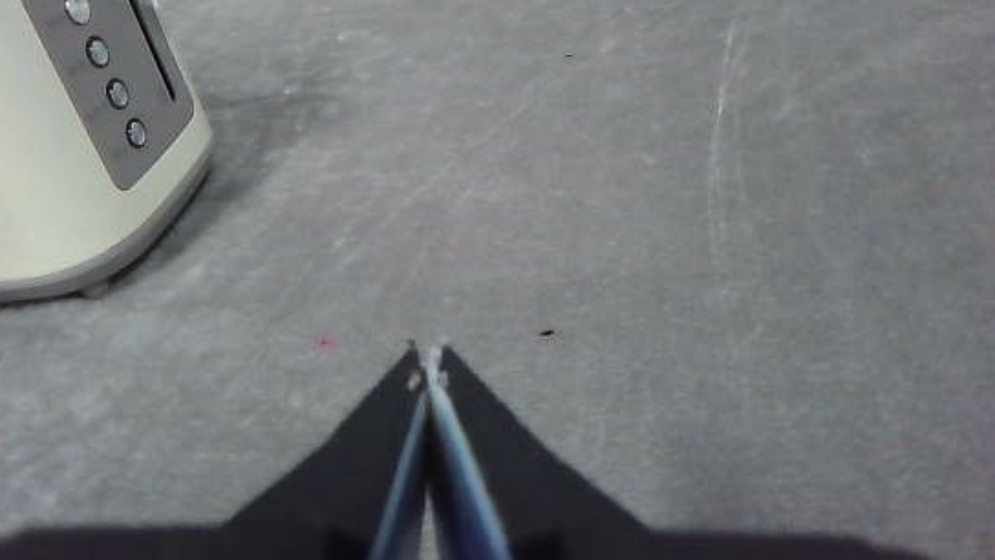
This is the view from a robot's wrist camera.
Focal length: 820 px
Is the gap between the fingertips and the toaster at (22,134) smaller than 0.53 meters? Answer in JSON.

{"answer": true}

